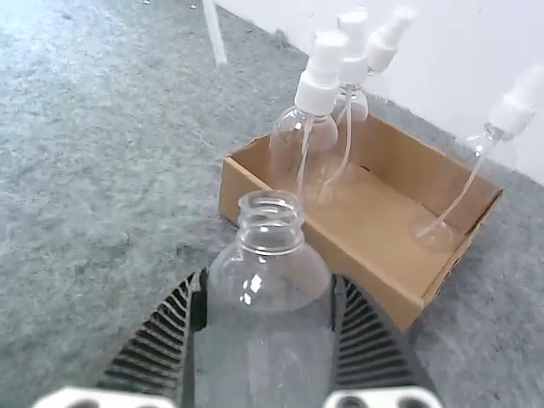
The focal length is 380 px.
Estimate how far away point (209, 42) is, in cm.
50.8
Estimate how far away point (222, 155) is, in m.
0.347
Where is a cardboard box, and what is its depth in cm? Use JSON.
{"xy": [361, 235], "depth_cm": 30.8}
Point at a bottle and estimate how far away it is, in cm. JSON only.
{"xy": [269, 336], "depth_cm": 12.0}
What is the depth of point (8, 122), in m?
0.324
